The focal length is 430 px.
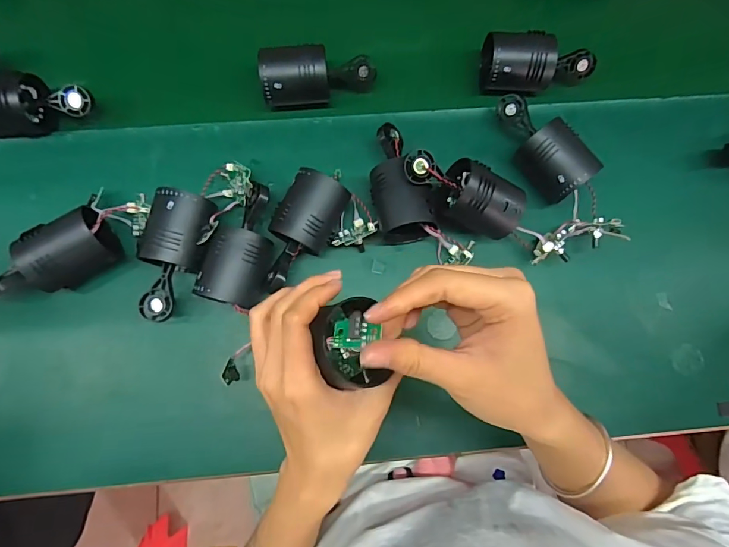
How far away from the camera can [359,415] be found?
26.7 centimetres

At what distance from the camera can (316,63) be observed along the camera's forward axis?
1.391ft

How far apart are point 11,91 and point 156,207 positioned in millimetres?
186

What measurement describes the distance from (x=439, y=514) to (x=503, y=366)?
16.9cm

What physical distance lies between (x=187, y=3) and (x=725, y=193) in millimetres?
1036

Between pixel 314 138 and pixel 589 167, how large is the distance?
0.273 metres

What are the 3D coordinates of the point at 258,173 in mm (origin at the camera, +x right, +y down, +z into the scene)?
(-108, -103, 444)

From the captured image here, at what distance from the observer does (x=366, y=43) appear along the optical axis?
3.437ft

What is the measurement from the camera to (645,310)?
0.429 m

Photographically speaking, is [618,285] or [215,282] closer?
[215,282]

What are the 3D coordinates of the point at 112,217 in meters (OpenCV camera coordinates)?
(-0.240, -0.053, 0.416)

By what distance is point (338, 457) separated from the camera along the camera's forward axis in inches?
10.47

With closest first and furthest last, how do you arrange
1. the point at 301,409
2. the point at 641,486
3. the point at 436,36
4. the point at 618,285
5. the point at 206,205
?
1. the point at 301,409
2. the point at 641,486
3. the point at 206,205
4. the point at 618,285
5. the point at 436,36

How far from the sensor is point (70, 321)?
42.3 centimetres

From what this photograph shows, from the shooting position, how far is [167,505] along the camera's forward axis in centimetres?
109.6

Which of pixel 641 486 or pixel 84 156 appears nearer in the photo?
pixel 641 486

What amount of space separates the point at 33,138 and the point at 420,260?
1.372 ft

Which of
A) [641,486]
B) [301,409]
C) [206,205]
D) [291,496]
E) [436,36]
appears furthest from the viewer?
[436,36]

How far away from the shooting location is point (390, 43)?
1.044 metres

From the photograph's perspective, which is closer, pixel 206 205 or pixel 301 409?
pixel 301 409

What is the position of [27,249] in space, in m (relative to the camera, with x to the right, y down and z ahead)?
(-0.287, -0.021, 0.375)

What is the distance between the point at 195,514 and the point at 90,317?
0.905m

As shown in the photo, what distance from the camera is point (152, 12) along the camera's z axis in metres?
0.910
